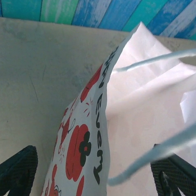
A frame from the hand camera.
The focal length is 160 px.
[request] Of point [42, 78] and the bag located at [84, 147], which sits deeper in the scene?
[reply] point [42, 78]
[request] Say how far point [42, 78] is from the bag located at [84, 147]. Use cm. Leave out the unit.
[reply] 27.3
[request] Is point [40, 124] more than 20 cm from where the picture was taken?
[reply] yes
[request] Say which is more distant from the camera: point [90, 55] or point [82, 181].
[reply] point [90, 55]
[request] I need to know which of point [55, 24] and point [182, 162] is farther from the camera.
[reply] point [55, 24]
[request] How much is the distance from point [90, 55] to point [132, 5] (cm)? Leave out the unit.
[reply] 21.0
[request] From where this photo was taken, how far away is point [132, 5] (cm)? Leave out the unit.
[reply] 49.4
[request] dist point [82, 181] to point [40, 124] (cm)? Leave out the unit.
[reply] 23.3
